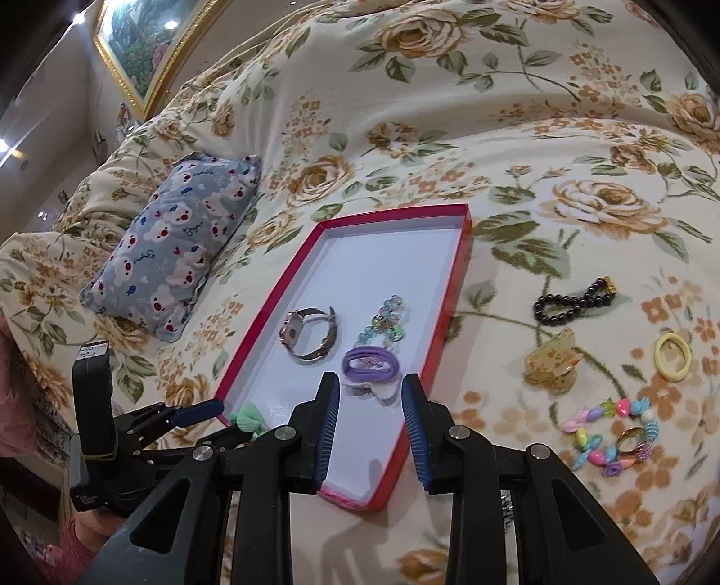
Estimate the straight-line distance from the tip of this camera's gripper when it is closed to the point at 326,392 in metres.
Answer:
0.032

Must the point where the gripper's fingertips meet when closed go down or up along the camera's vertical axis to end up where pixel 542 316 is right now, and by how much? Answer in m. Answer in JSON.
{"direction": "up", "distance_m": 0.030}

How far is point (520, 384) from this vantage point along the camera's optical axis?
16.3 cm

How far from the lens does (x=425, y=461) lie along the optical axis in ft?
0.240

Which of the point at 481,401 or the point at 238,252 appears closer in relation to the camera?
the point at 481,401

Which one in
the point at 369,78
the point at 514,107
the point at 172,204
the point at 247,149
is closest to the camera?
the point at 514,107

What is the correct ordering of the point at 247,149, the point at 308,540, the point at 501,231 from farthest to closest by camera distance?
the point at 247,149 → the point at 501,231 → the point at 308,540

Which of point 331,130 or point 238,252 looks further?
point 238,252

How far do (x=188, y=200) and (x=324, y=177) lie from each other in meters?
0.358

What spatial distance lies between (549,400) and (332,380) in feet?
0.464

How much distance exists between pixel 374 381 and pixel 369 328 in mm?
60

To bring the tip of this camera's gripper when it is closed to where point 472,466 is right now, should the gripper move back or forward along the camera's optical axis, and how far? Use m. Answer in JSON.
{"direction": "back", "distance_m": 0.066}

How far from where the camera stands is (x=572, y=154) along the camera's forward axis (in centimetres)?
27.3

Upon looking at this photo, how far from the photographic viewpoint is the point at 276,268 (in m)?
0.453

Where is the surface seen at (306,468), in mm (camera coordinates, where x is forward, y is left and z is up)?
(66, 16, -44)

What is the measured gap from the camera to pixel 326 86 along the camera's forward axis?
44.1 centimetres

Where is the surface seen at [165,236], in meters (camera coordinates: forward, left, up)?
(0.512, 0.470, 0.171)

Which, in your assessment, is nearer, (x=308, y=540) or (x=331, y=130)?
(x=308, y=540)

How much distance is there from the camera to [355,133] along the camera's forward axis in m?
0.489

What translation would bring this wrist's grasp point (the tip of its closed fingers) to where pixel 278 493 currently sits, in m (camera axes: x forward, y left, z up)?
(-0.076, 0.022, -0.008)

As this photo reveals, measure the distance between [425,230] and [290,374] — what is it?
0.220m

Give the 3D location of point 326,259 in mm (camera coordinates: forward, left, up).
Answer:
(363, 51, 65)

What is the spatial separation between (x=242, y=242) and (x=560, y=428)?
706mm

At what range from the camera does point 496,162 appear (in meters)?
0.342

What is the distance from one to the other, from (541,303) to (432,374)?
109 millimetres

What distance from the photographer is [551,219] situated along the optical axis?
239mm

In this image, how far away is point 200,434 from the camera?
0.318m
